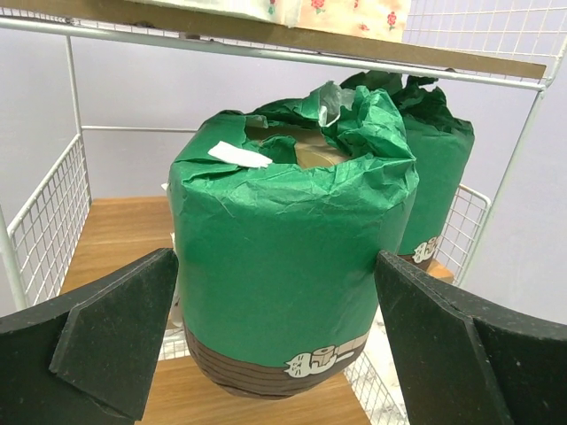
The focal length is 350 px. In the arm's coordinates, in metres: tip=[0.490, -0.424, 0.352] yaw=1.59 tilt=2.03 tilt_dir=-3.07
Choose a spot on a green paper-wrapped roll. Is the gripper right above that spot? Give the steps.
Green paper-wrapped roll: at (278, 241)
Going straight down, the gripper lands at: (271, 260)
Offset right in the image ~ 0.002 m
Offset up in the image ~ -0.015 m, after correcting for the viewing angle (in raw pixels, the point is above the landing spot)
Image right, in the arm's axes = (cos(yaw), sin(yaw)) = (cos(1.59), sin(1.59)) = (-0.019, 1.000)
Image up, in the arm's axes = (-sin(yaw), cos(yaw)) = (-1.000, -0.019)
Move = offset right * image right + offset up * image up = 0.002 * (-0.019, 1.000) + (-0.015) * (-1.000, -0.019) = (0.015, 0.002) m
Goal = tip + move = (0.490, -0.424) + (0.015, 0.002) = (0.505, -0.422) m
Length of the move = sqrt(0.015**2 + 0.002**2) = 0.015 m
Lined up (within 0.02 m)? 0.015 < 0.02, so yes
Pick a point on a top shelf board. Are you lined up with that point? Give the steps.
Top shelf board: at (235, 28)
Going straight down, the gripper lands at: (271, 260)
Offset right in the image ~ -0.024 m
Offset up in the image ~ 0.036 m
Image right, in the arm's axes = (cos(yaw), sin(yaw)) = (cos(1.59), sin(1.59)) = (-0.019, 1.000)
Image up, in the arm's axes = (-sin(yaw), cos(yaw)) = (-1.000, -0.019)
Move = offset right * image right + offset up * image up = -0.024 * (-0.019, 1.000) + 0.036 * (-1.000, -0.019) = (-0.036, -0.025) m
Goal = tip + move = (0.490, -0.424) + (-0.036, -0.025) = (0.454, -0.449) m
Length of the move = sqrt((-0.036)**2 + (-0.025)**2) = 0.044 m
Lined up (within 0.02 m)? 0.044 >= 0.02, so no
